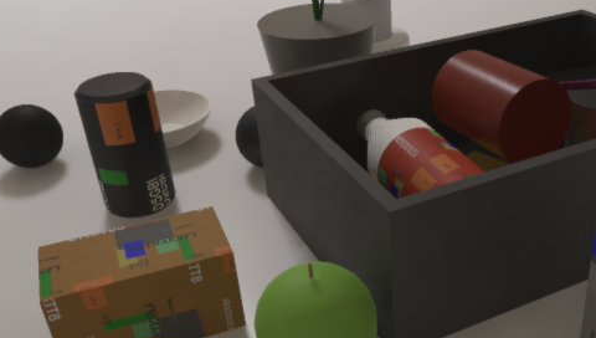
### Estimate how far from the lens the can at (126, 143) is. I need it in millimeters. Use a full sentence.
From the look of it, the can at (126, 143) is 655 millimeters from the camera.

### In three-dimensional space, how far apart are the can at (126, 143) and the box at (138, 290)? I need it in millimeters. Use a full sentence.
The box at (138, 290) lies at a distance from the can at (126, 143) of about 194 millimeters.

### Under 300 millimeters from the camera, the box at (138, 290)? Yes or no?
No

### what depth is the spot at (235, 271) at
I need it in millimeters. Use a full sentence.
Looking through the camera, the spot at (235, 271) is about 515 millimeters away.

### Give the depth of the spot at (344, 56) relative to the camera. I need it in millimeters. Use a full sentence.
The spot at (344, 56) has a depth from the camera of 760 millimeters.

### Do you think the spot at (92, 63) or the spot at (395, 184) is closer to the camera? Use a full sentence.
The nearer to the camera, of the spot at (92, 63) and the spot at (395, 184), is the spot at (395, 184).

### What depth does the camera see the spot at (178, 20) at? I need it in millimeters. Use a full sentence.
Along the camera's viewing axis, the spot at (178, 20) is 1257 millimeters out.

### Verify: the spot at (364, 40) has smaller depth from the camera than the spot at (44, 50). Yes or no?
Yes

